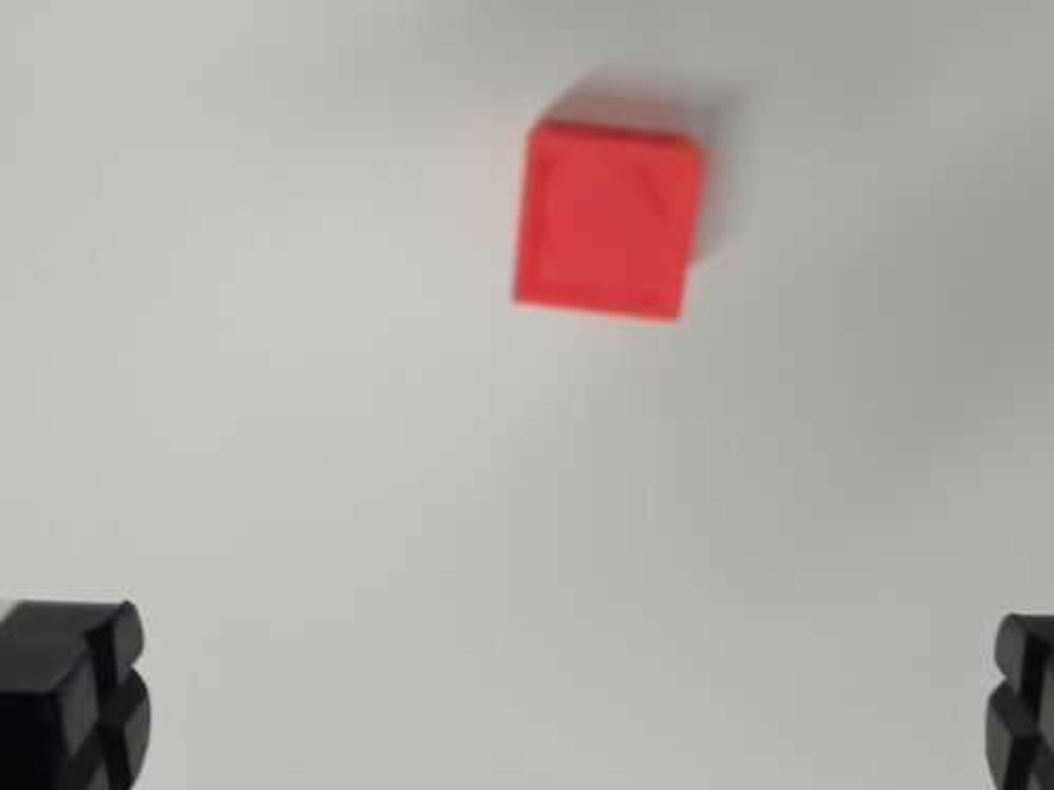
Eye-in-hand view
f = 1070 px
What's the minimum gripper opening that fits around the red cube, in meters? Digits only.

0.053

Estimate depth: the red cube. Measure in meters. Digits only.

0.328

